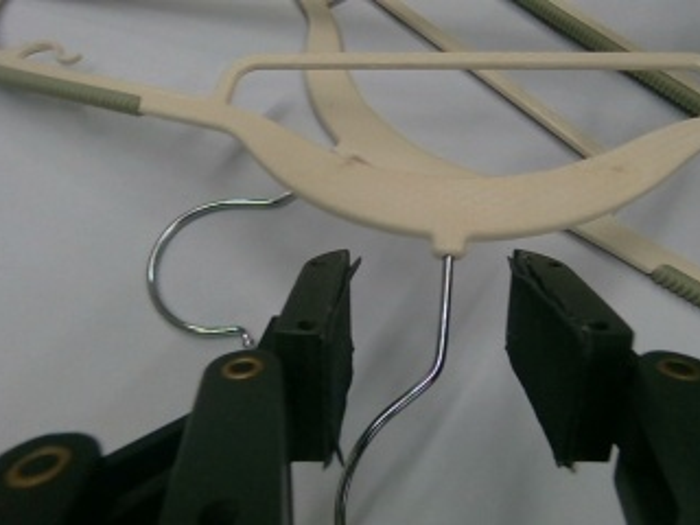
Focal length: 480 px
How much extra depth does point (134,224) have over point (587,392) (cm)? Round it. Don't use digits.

Nine centimetres.

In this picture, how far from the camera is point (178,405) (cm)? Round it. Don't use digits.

Thirteen centimetres.

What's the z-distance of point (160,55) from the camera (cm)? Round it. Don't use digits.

Twenty centimetres.

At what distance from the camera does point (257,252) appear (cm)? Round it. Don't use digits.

Sixteen centimetres.

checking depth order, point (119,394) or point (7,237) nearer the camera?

Point (119,394).

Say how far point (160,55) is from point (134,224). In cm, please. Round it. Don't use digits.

Eight centimetres.

